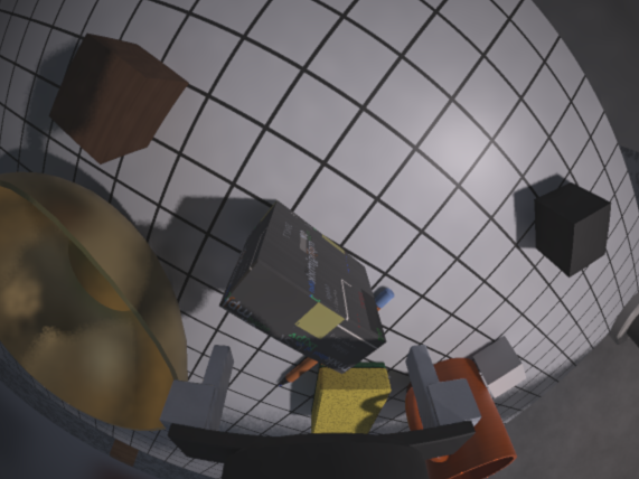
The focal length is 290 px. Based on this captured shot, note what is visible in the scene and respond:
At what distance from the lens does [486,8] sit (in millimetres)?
109

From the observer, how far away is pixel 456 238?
17.5 centimetres

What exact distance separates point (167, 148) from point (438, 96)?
0.156 meters

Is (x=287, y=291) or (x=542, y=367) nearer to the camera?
(x=287, y=291)

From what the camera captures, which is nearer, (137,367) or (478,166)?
(478,166)

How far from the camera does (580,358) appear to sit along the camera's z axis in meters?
0.268

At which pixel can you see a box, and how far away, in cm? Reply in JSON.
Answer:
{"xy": [304, 292], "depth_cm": 10.7}

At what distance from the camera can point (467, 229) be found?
0.173 meters

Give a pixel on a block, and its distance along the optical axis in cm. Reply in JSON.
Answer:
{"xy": [571, 227], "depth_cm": 12.8}

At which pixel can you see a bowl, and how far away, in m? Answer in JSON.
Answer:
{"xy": [72, 296], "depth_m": 0.179}

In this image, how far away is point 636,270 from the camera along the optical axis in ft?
0.662

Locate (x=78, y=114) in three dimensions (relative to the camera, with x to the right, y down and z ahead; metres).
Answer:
(-0.110, -0.059, 0.089)

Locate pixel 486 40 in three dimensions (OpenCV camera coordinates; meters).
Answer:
(0.098, -0.117, 0.118)

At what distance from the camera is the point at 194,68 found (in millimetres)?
125

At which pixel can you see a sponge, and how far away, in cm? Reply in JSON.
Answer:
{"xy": [349, 397], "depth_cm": 19.9}

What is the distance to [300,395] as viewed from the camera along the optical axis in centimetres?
24.7

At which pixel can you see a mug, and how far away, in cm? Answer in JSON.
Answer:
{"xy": [479, 445], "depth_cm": 14.8}

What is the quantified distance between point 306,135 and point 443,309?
0.527ft

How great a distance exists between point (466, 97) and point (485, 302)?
15.7cm

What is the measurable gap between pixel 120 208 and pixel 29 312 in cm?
14.0

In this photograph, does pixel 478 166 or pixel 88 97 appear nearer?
pixel 88 97

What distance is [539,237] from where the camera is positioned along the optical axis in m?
0.170

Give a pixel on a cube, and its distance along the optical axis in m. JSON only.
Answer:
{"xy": [114, 97], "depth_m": 0.089}
